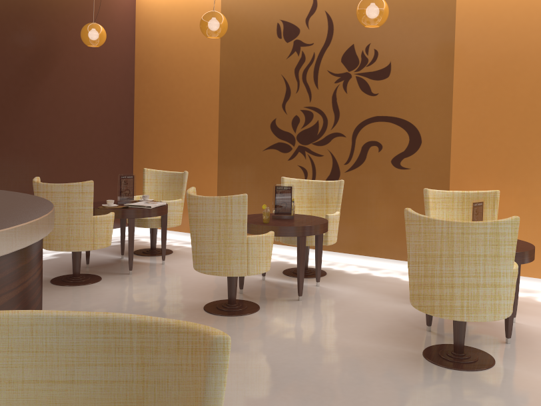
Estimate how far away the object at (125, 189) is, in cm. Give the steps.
Edge pixels: (126, 175), (125, 203)
Real span ≈ 31.2 cm
Span in pixels = √((126 - 125)² + (203 - 175)²) = 28 px
Focal length ≈ 590 px
Distance = focal length × real span / span in pixels = 590 × 31.2 / 28 = 657.4 cm
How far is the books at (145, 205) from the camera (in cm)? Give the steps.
Edge pixels: (123, 205), (167, 204)
Real span ≈ 47.1 cm
Span in pixels = √((167 - 123)² + (205 - 204)²) = 44 px
Distance = focal length × real span / span in pixels = 590 × 47.1 / 44 = 631.6 cm
